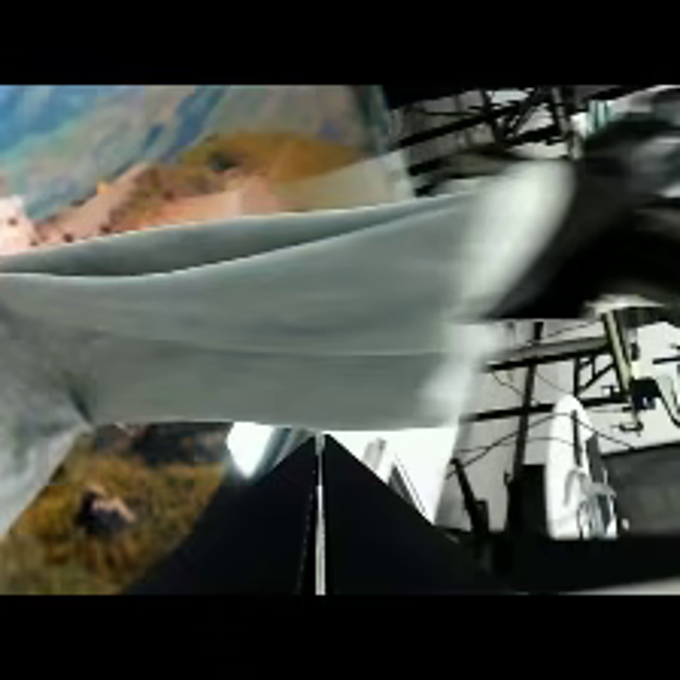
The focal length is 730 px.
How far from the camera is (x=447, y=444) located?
3.350 ft

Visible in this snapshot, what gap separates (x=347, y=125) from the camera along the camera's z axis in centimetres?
84.2

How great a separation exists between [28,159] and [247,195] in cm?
23.6

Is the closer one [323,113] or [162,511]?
[162,511]

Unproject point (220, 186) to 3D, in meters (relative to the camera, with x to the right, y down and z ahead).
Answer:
(-0.081, -0.138, 0.608)

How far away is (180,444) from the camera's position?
0.534 meters

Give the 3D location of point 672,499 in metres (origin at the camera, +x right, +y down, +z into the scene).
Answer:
(0.788, 0.328, 1.615)

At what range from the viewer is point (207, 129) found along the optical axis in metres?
0.599

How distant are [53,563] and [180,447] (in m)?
0.134

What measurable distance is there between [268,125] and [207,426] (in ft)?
0.979

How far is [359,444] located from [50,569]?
42.8cm

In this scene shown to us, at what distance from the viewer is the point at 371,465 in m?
0.797

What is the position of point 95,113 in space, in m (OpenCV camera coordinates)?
(-0.148, -0.159, 0.488)

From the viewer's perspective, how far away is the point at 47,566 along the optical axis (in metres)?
0.418

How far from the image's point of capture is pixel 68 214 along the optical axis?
0.460 metres

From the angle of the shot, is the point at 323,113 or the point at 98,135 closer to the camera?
the point at 98,135

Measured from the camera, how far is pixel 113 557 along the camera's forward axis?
0.463 m

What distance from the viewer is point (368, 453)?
80.9 cm

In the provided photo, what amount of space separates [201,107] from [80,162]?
156 mm

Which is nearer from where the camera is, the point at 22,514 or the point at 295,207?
the point at 22,514

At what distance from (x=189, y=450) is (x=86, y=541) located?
0.379 feet
